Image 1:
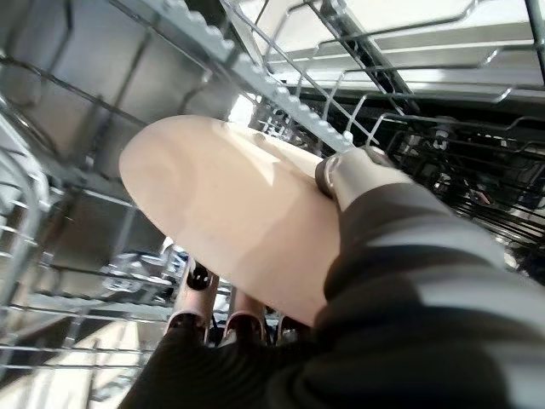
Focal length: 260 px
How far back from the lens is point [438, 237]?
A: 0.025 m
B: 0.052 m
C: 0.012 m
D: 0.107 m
B
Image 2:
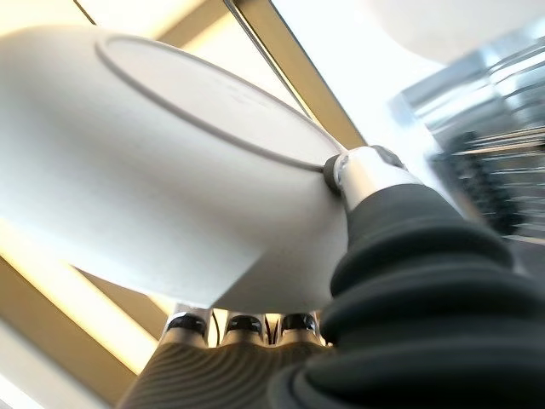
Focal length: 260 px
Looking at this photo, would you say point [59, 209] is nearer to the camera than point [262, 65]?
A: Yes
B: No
A
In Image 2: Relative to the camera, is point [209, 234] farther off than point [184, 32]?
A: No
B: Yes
A
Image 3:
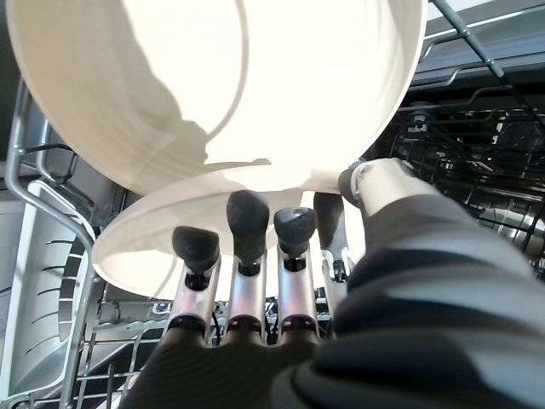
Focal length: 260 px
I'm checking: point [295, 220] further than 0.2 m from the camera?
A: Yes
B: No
B
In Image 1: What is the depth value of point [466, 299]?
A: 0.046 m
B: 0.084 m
A
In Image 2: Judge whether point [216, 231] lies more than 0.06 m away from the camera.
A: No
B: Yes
B
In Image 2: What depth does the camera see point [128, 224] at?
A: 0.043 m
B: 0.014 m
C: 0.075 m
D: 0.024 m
C
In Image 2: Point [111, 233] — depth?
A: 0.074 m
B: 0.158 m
A
